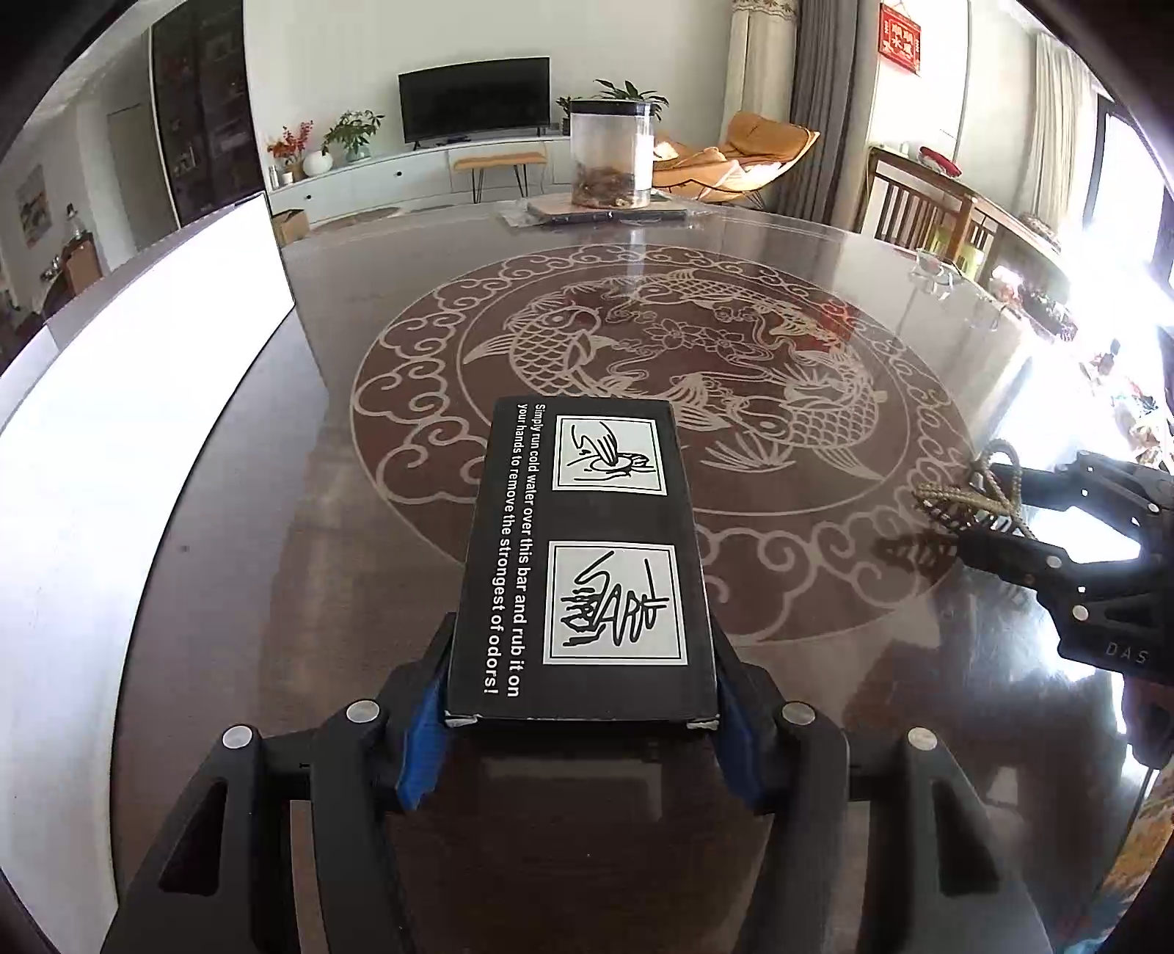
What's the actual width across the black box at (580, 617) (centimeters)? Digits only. 5.6
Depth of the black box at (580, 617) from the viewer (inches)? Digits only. 3.8
